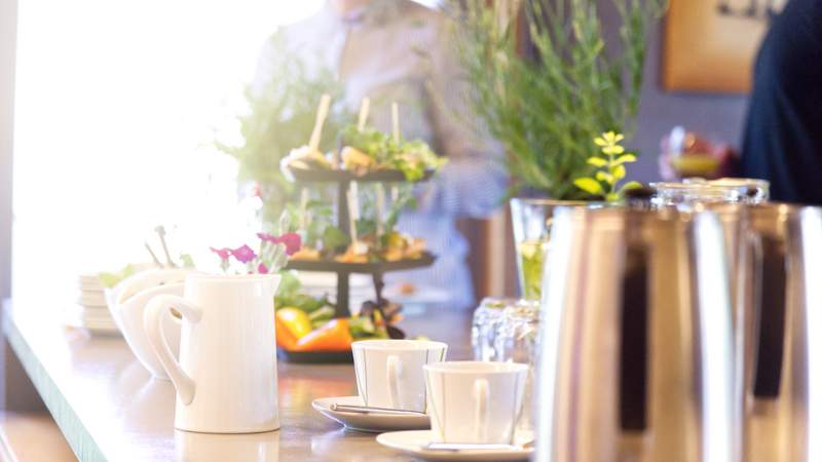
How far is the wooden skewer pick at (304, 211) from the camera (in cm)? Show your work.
Endpoints: (305, 187), (302, 230)
Actual size ≈ 6.0 cm
Size in pixels = sqrt((305 - 302)^2 + (230 - 187)^2) = 43 px
Focal length ≈ 1990 px
Depth = focal length * actual size / size in pixels = 1990 * 6.0 / 43 = 277.7 cm
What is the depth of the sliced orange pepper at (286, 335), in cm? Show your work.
Endpoints: (274, 318), (296, 344)
Actual size ≈ 4.2 cm
Size in pixels = sqrt((296 - 274)^2 + (344 - 318)^2) = 34 px
Depth = focal length * actual size / size in pixels = 1990 * 4.2 / 34 = 245.8 cm
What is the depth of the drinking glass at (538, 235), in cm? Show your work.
Endpoints: (538, 198), (538, 300)
Actual size ≈ 11.3 cm
Size in pixels = 300 - 198 = 102 px
Depth = focal length * actual size / size in pixels = 1990 * 11.3 / 102 = 220.5 cm
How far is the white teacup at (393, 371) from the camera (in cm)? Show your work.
Endpoints: (351, 352), (447, 352)
Actual size ≈ 8.9 cm
Size in pixels = 447 - 351 = 96 px
Depth = focal length * actual size / size in pixels = 1990 * 8.9 / 96 = 184.5 cm
